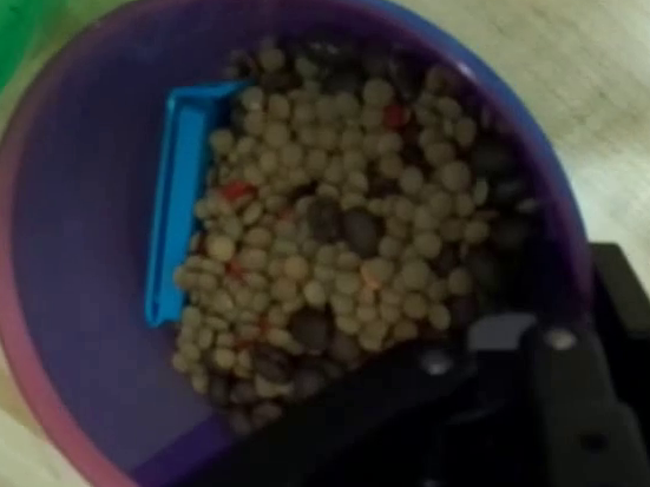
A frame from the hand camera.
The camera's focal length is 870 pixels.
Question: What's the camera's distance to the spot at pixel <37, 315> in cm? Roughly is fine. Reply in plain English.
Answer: 18 cm or so.

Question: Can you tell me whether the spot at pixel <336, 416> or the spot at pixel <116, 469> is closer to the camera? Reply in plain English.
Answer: the spot at pixel <336, 416>

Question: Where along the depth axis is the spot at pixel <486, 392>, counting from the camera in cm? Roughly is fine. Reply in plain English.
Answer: It's about 12 cm away.

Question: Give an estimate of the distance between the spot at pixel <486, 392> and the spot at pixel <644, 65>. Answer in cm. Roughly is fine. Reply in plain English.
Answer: Roughly 11 cm in a straight line.

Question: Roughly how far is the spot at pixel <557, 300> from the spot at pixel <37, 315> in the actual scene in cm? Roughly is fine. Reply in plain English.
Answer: Somewhere around 10 cm.

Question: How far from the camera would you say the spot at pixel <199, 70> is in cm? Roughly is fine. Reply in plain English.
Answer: 19 cm, roughly.

